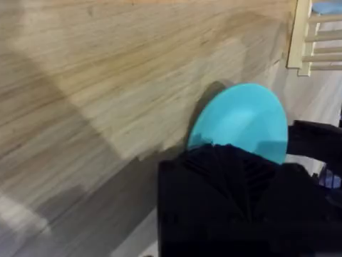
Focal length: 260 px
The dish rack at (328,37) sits 355mm from the camera.
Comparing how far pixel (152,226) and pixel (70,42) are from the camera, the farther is pixel (152,226).
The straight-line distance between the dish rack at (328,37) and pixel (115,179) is 348mm.
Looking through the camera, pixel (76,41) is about 113mm away.
